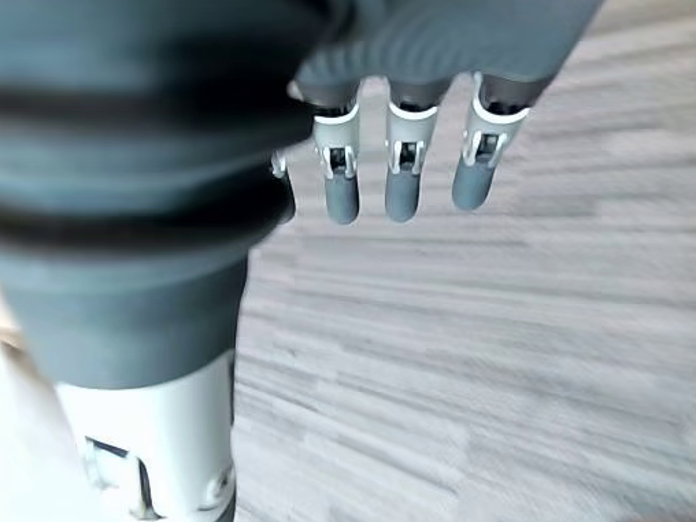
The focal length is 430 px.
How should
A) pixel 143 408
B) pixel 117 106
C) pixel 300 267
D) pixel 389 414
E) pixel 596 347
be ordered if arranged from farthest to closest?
pixel 300 267 → pixel 389 414 → pixel 596 347 → pixel 143 408 → pixel 117 106

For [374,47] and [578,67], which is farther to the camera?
[578,67]

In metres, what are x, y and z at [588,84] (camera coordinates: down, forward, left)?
(-0.261, 0.700, -0.357)

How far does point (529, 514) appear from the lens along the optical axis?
1.790ft

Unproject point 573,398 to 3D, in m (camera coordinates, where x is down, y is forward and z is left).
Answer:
(0.179, 0.568, -0.292)

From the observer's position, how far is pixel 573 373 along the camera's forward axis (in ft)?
1.90

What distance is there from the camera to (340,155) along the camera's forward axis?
0.15 m

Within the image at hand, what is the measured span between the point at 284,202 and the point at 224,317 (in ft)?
0.07

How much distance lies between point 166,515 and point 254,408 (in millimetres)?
828

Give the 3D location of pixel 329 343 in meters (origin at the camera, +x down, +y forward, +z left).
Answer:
(0.156, 0.808, 0.033)

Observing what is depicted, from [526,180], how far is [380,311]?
12.23 inches

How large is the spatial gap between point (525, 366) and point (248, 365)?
1.803ft

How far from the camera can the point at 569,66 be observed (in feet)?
2.38

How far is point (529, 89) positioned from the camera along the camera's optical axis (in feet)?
0.39

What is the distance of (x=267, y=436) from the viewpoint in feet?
2.67

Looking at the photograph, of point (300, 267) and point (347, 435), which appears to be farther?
point (300, 267)

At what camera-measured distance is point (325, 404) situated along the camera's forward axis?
768mm

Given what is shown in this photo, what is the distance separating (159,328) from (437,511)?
669mm

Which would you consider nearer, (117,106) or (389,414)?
(117,106)

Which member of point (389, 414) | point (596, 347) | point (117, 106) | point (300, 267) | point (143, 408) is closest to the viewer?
point (117, 106)

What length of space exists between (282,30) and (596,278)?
652 mm

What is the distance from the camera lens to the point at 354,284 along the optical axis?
0.82 m

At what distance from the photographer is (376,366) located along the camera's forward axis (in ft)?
2.42
